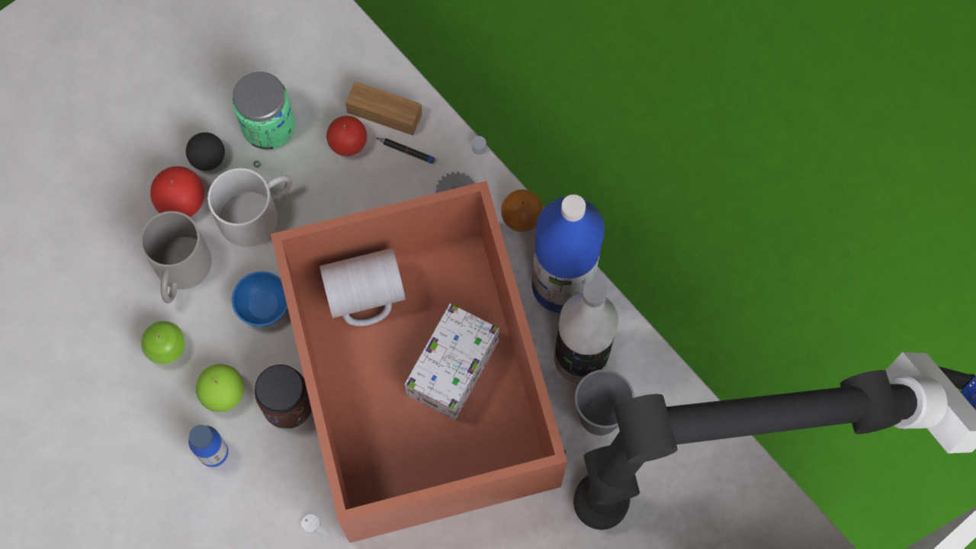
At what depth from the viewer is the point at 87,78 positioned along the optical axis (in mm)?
2329

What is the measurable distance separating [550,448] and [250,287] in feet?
1.682

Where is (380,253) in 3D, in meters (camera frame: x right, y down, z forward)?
(-0.149, -0.029, 2.141)

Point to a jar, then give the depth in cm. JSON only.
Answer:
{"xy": [283, 396], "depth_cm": 207.1}

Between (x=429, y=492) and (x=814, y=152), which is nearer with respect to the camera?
(x=429, y=492)

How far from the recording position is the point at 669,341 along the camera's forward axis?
2.848 metres

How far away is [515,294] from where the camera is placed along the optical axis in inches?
80.32

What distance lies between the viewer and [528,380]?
207.3 centimetres

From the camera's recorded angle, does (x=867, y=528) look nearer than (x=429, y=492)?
No

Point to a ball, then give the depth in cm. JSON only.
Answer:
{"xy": [205, 151], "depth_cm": 223.2}

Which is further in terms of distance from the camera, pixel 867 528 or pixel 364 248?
pixel 867 528

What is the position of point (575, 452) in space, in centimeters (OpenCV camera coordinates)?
(12.1, 24.8, 214.4)

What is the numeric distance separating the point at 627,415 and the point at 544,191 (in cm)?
128.3

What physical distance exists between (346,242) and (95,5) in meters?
0.597

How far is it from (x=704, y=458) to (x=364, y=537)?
1.578ft

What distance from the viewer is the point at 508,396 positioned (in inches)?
85.31

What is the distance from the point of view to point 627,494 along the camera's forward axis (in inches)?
75.34

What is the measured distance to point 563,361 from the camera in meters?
2.113

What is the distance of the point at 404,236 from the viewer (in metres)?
2.174
